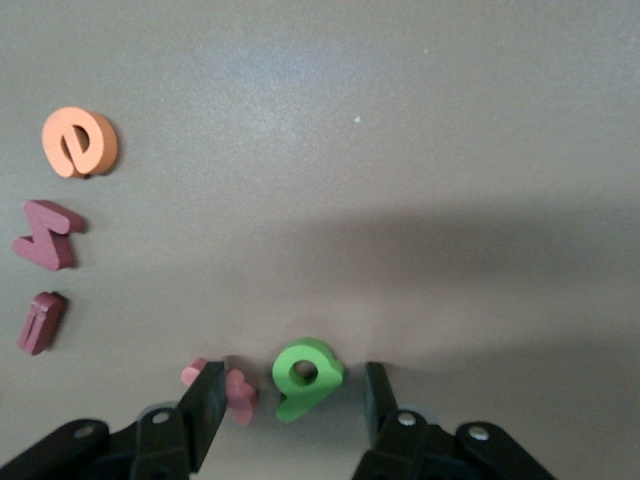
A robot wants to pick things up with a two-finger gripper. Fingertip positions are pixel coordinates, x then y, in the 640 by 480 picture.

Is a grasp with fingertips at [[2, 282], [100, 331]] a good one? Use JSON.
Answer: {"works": true}

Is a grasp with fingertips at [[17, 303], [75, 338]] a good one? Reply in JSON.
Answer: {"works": true}

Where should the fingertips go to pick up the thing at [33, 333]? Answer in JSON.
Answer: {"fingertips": [[16, 304], [76, 338]]}

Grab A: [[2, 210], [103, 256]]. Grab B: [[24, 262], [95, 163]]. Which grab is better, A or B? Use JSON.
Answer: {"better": "A", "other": "blocked"}

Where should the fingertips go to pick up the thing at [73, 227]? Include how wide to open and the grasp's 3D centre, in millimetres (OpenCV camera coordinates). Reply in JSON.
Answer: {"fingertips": [[7, 210], [100, 257]], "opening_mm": 45, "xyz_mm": [-111, -3, 159]}

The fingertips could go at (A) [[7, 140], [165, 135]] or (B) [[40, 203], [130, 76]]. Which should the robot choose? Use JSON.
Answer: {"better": "A", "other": "blocked"}

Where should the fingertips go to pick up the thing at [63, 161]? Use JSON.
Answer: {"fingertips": [[65, 86], [102, 198]]}

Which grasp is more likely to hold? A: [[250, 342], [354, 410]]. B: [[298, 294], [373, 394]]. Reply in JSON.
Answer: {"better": "A", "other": "slips"}

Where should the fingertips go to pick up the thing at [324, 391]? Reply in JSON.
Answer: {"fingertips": [[258, 332], [338, 414]]}

